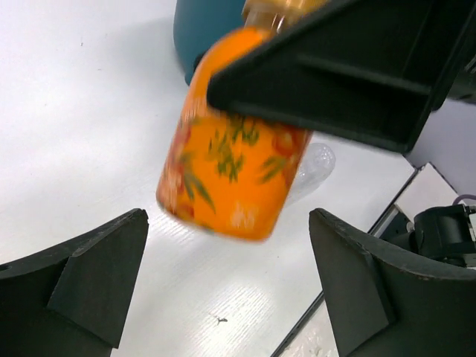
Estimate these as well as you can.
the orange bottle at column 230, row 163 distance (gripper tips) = 0.04 meters
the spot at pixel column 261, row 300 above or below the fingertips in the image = below
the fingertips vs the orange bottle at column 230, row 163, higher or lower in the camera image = lower
